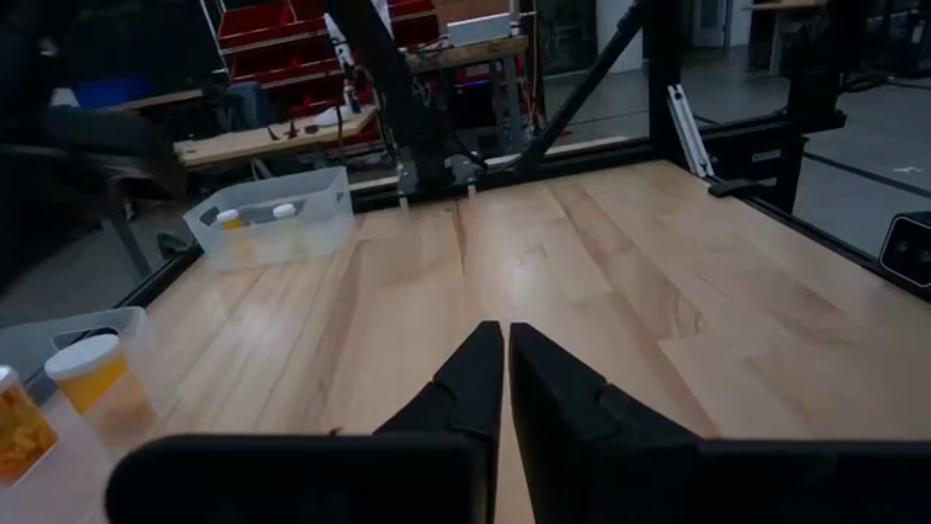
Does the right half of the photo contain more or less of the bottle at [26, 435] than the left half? less
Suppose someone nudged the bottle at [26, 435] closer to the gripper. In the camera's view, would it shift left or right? right
